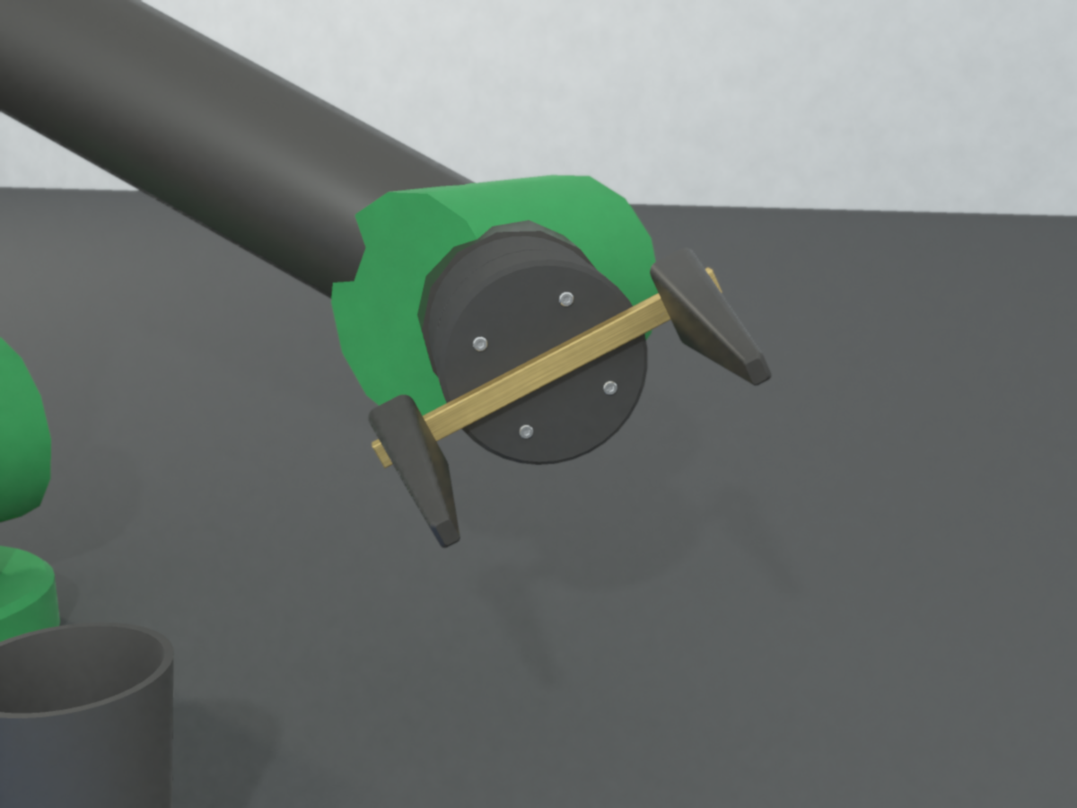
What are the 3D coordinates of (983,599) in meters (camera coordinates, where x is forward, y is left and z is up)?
(0.712, -0.249, -0.109)

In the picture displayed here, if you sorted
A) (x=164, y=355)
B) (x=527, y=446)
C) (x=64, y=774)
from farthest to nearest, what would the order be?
(x=164, y=355), (x=527, y=446), (x=64, y=774)

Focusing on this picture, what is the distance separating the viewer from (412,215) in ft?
1.73

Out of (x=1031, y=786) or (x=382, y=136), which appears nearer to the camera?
(x=1031, y=786)

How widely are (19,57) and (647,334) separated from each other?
0.31 meters

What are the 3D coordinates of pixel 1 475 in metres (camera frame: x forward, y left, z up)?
(0.640, 0.271, -0.036)

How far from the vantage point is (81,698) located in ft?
1.43

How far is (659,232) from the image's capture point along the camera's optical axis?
245.3cm

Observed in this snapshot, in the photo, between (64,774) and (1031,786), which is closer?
(64,774)

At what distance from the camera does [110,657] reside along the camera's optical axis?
435 mm

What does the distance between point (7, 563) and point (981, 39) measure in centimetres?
242.8

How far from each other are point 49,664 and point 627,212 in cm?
31.4

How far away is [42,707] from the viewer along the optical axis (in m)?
0.43

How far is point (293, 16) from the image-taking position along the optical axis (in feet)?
10.99

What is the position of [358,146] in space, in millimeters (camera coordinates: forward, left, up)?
(560, 79, 113)

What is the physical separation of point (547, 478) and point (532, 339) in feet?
1.64

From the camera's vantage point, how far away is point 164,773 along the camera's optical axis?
40.8 cm

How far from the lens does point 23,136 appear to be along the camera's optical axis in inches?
152.52

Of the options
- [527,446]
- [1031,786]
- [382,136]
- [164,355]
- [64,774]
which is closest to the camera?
[64,774]

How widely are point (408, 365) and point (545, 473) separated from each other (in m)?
0.42

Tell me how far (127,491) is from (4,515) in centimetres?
27.0

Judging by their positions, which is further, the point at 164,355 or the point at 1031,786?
the point at 164,355

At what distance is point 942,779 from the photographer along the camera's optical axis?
0.53m
